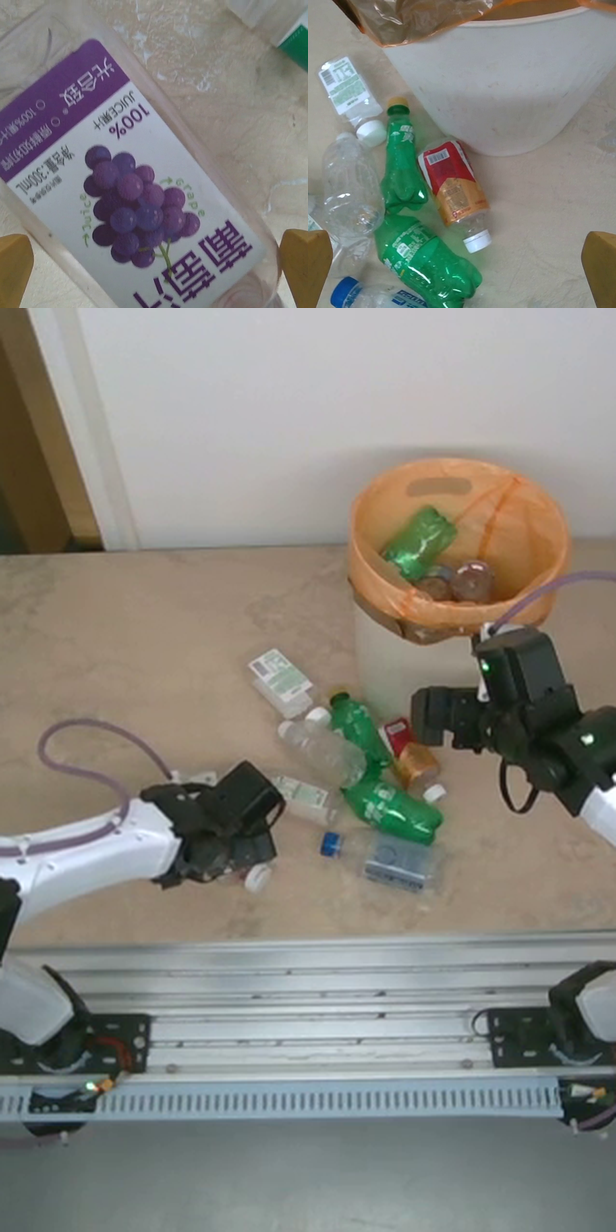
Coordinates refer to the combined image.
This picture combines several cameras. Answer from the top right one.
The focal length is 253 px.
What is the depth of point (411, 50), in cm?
14.7
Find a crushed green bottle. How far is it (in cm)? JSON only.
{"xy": [424, 257], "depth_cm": 26.4}
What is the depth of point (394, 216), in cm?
29.6
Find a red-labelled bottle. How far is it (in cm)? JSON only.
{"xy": [453, 186], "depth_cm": 28.2}
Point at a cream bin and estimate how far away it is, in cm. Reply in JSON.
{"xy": [520, 83], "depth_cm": 16.3}
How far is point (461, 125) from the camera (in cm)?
25.6
